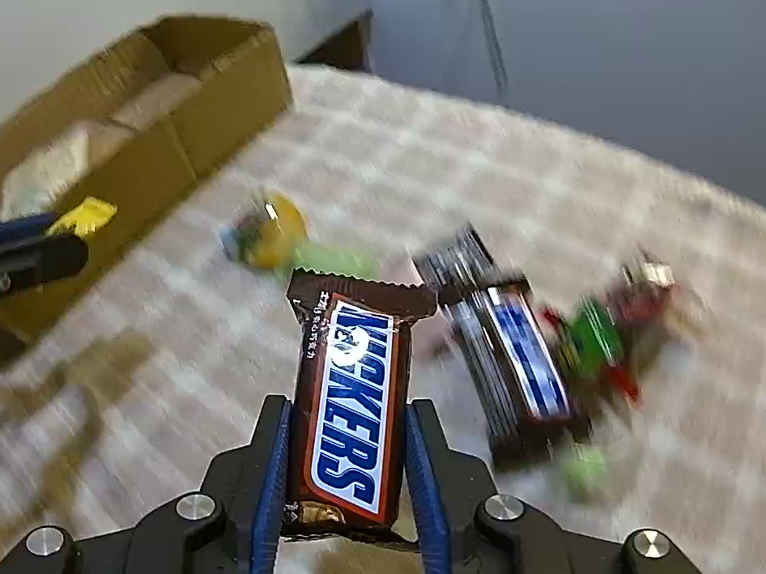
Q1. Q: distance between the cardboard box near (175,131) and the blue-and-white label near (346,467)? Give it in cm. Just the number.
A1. 22.9

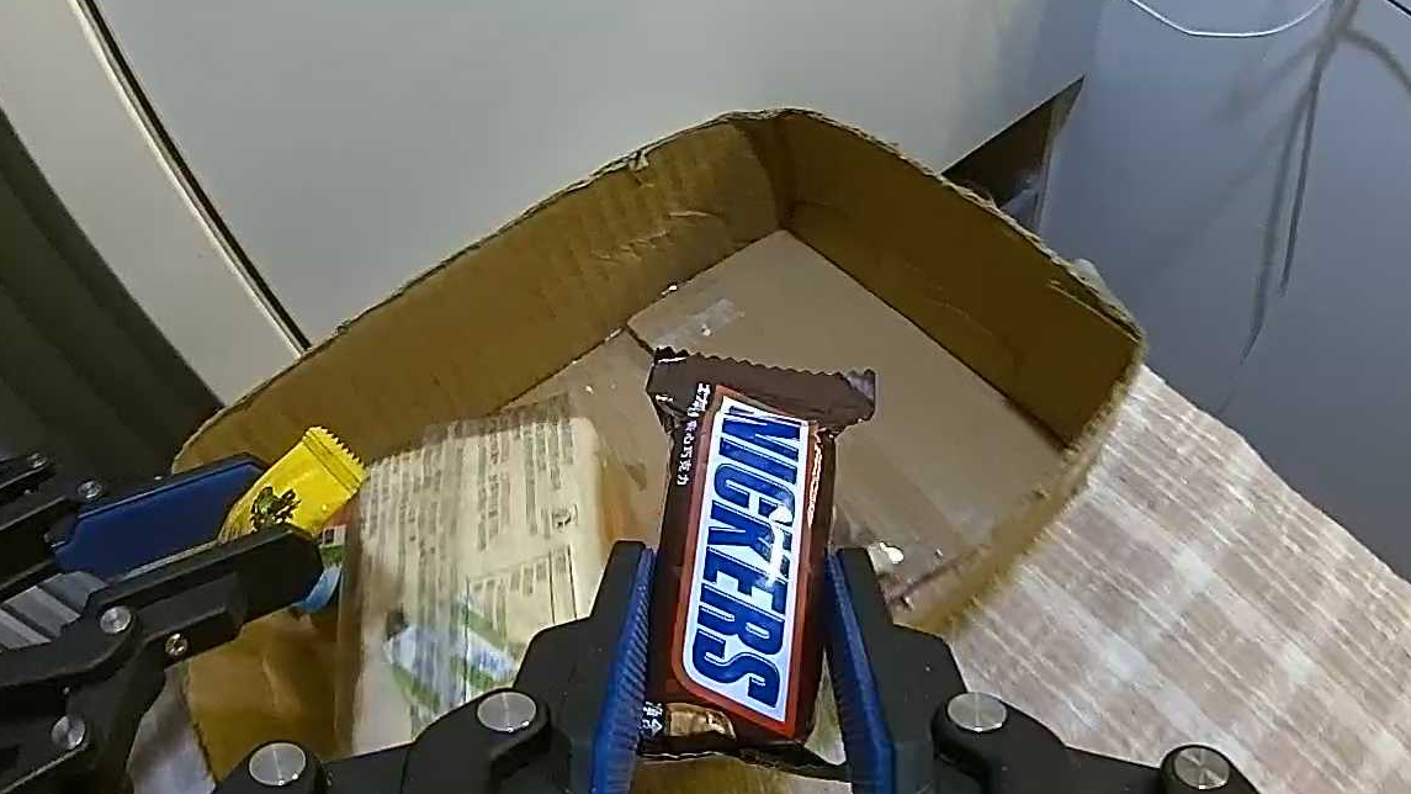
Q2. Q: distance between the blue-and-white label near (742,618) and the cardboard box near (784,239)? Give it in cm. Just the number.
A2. 21.0

